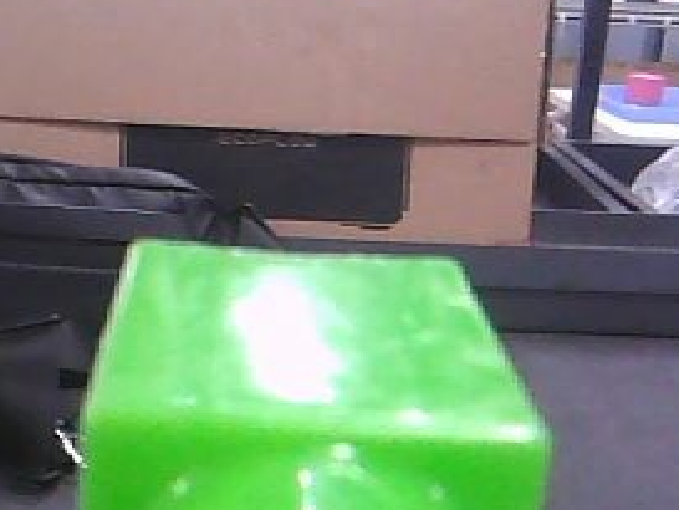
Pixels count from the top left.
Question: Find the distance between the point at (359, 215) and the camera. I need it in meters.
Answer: The camera is 1.019 m from the point at (359, 215).

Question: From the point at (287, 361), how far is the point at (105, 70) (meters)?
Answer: The distance is about 0.910 m.

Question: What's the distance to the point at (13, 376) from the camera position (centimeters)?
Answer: 71.4 cm from the camera.

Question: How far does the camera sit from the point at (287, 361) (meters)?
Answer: Estimated at 0.092 m.

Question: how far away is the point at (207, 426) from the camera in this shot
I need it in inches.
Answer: Estimated at 3.3 in.

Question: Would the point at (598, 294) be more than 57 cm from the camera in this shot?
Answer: yes

